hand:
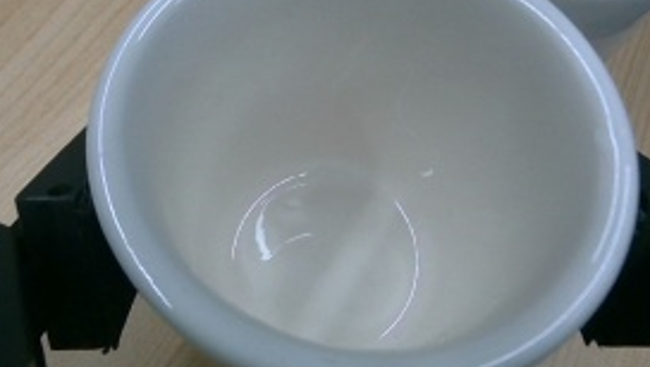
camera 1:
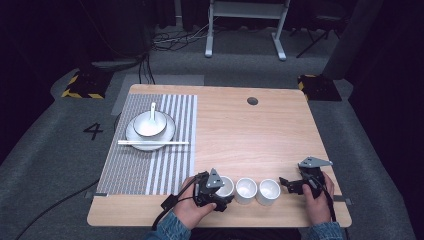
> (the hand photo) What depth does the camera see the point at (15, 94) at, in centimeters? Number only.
14.1
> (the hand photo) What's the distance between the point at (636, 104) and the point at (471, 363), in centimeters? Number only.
14.6
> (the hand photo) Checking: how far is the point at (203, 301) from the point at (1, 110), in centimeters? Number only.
11.9
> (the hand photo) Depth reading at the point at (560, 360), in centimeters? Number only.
13.0
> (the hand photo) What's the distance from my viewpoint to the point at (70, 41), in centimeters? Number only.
15.1
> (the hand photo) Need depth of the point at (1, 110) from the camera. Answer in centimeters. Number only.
13.8
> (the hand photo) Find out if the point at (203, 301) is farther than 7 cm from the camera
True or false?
False
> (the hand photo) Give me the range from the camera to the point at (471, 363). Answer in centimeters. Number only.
5.6
